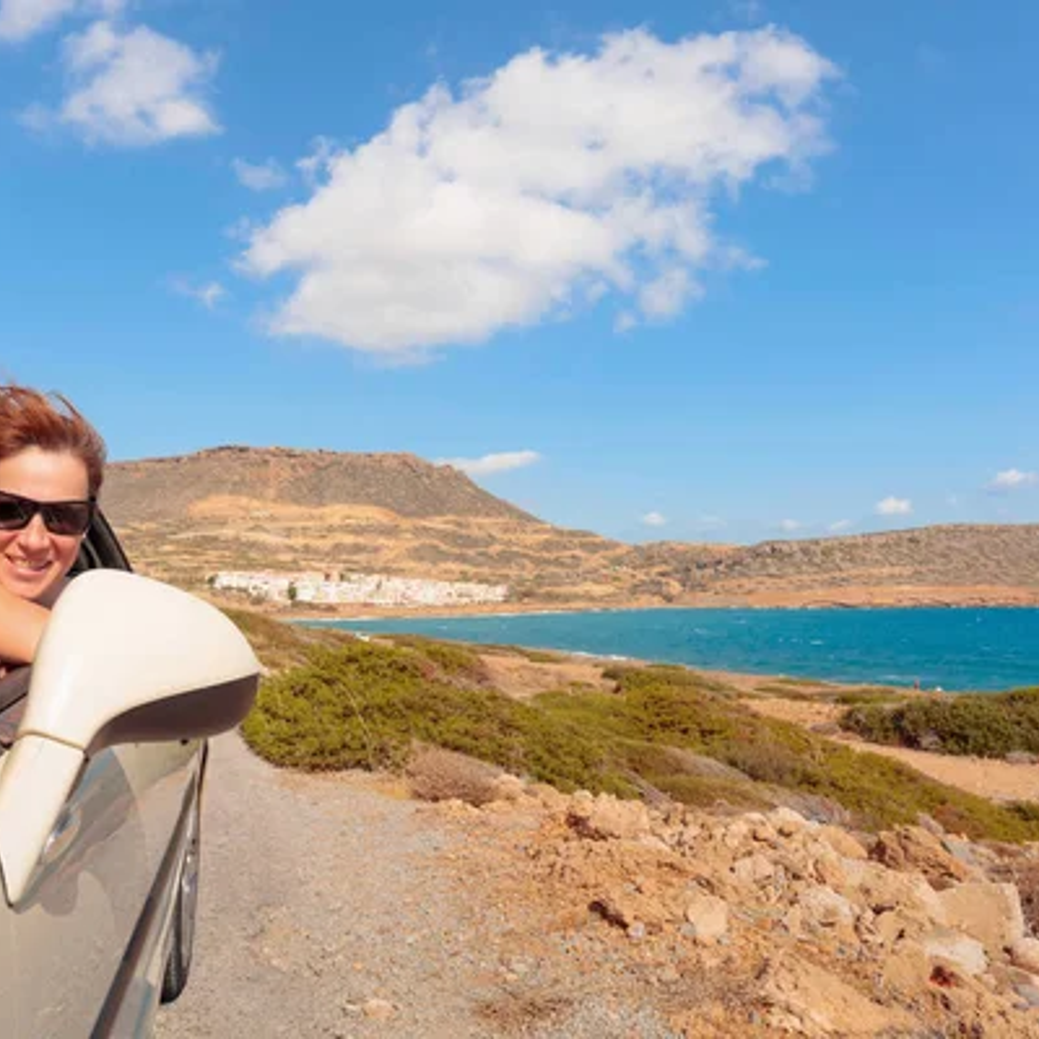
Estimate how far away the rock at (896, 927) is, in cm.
464.1
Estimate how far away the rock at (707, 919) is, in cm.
458.2
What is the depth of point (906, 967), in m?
4.105
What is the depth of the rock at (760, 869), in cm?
535.2
